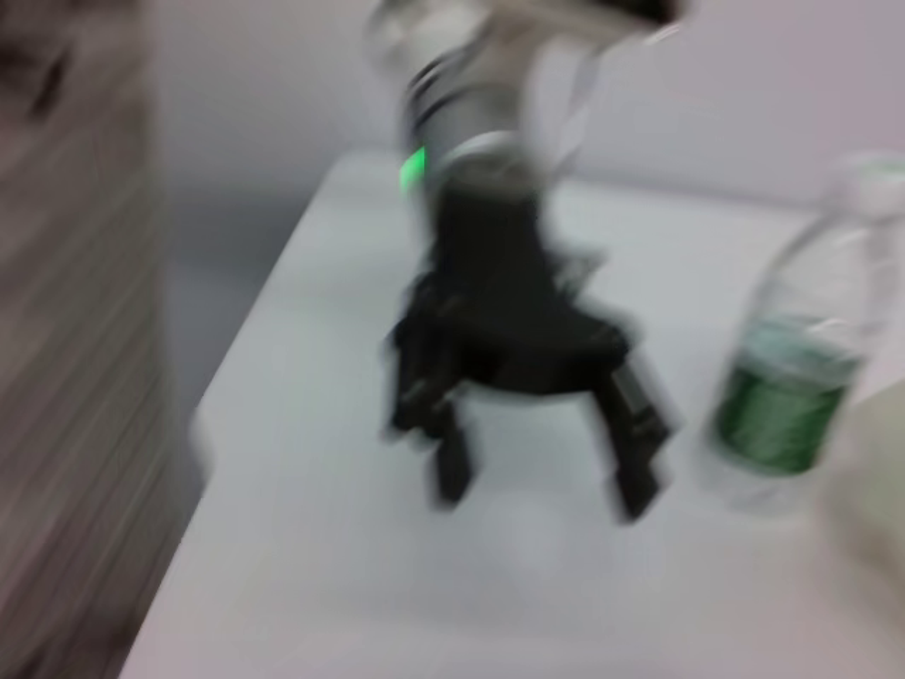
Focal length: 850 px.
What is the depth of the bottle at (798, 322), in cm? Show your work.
Actual size ≈ 5.7 cm
Edges: (754, 303), (869, 354)
Apparent size = √((869 - 754)² + (354 - 303)²) = 126 px
Depth = focal length × actual size / apparent size = 850 × 5.7 / 126 = 38.5 cm
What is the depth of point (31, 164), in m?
2.21
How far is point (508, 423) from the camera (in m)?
0.47
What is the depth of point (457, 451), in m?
0.31
